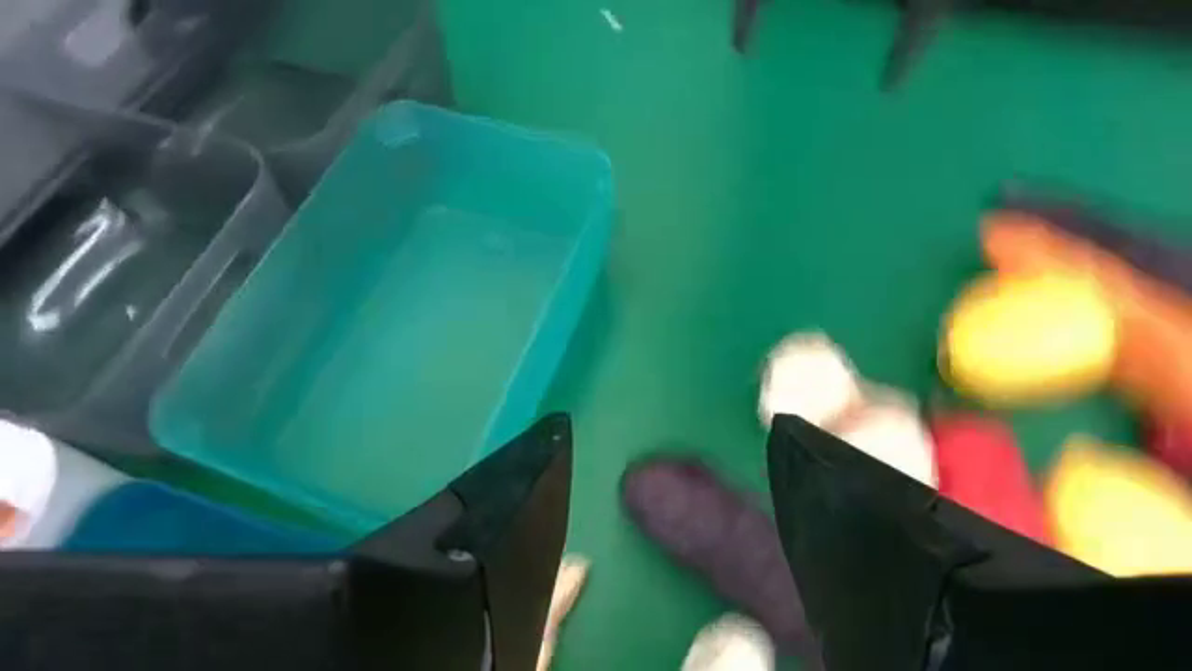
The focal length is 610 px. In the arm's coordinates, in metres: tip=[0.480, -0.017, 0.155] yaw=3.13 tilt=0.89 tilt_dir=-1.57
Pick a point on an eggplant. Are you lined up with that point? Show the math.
Eggplant: pixel (717, 541)
Where the gripper would land if lowered vertically: (633, 591)
Error right in the picture ≈ 0.030 m
Error up in the picture ≈ 0.011 m
Picture right, in the arm's axes = (cos(yaw), sin(yaw)) = (cos(3.13), sin(3.13)) = (-1.000, 0.012)
Picture up, in the arm's axes = (-sin(yaw), cos(yaw)) = (-0.012, -1.000)
Move = error right × picture right + error up × picture up = 0.030 × (-1.000, 0.012) + 0.011 × (-0.012, -1.000) = (-0.030, -0.011) m
Goal = tip + move = (0.480, -0.017) + (-0.030, -0.011) = (0.450, -0.028) m
Distance to move = √((-0.030)² + (-0.011)²) = 0.032 m
Lined up (within 0.02 m)? 0.032 ≥ 0.02, so no
